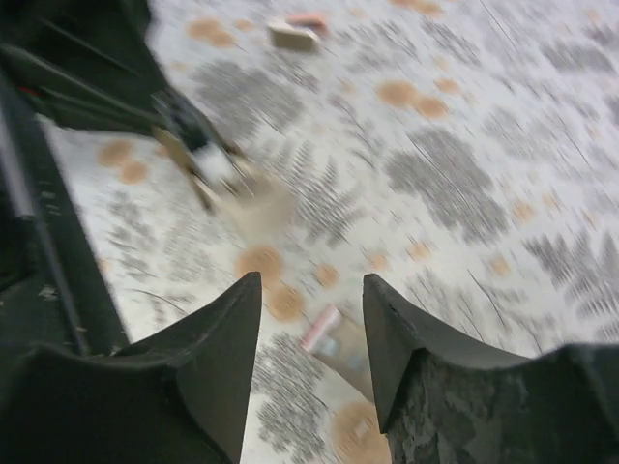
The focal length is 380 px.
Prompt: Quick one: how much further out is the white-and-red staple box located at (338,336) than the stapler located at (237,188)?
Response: Approx. 11.6 cm

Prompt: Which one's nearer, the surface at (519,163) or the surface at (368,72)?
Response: The surface at (519,163)

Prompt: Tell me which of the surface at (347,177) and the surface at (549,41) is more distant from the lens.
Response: The surface at (549,41)

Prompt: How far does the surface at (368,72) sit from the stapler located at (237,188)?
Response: Approx. 32.1 cm

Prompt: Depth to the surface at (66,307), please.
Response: Approx. 31.3 cm

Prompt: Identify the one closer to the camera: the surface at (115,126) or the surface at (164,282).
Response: The surface at (115,126)

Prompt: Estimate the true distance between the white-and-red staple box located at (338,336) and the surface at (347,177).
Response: Approx. 14.8 cm

